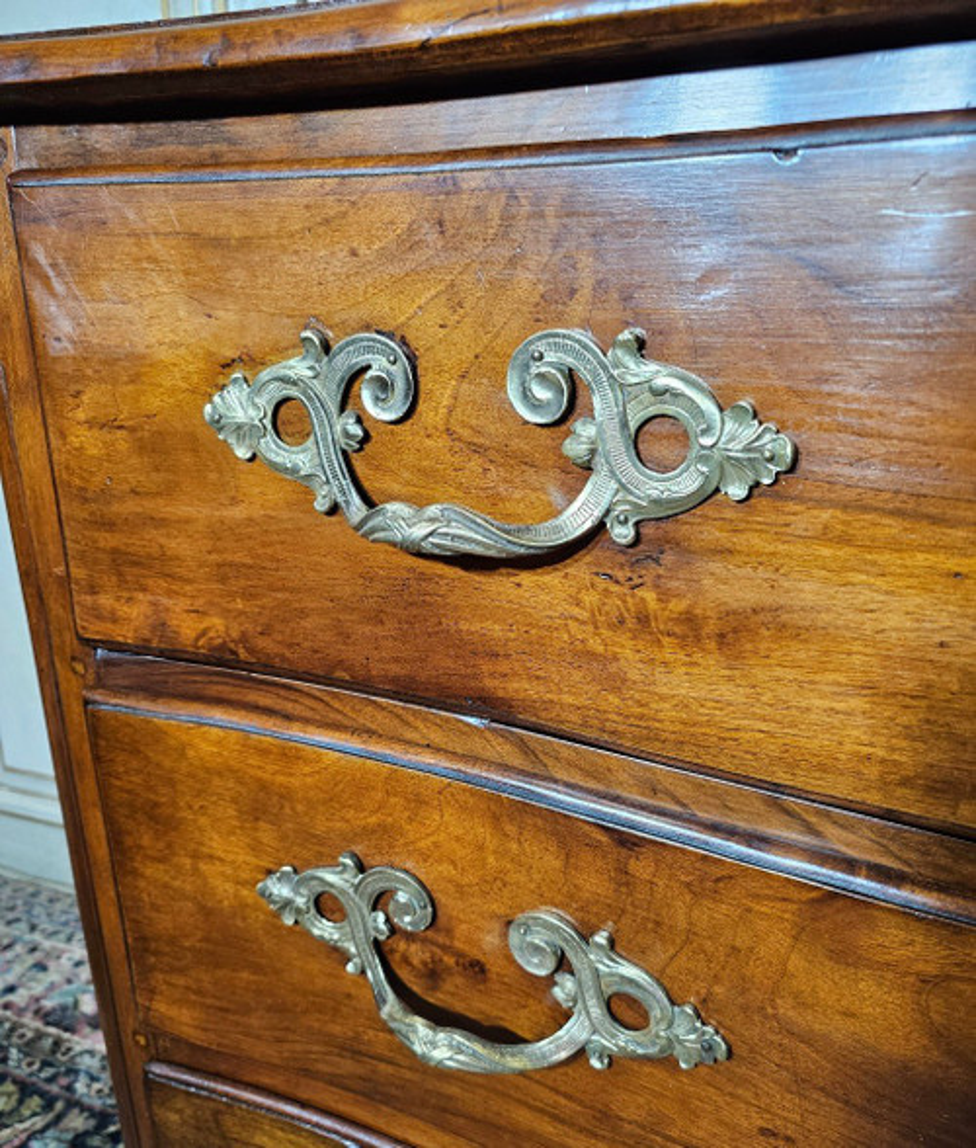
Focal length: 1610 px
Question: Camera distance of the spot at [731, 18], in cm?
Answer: The camera is 40.2cm from the spot at [731, 18].

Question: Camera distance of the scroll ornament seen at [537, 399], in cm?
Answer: The camera is 45.9cm from the scroll ornament seen at [537, 399].

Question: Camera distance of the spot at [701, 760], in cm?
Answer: The camera is 47.5cm from the spot at [701, 760].

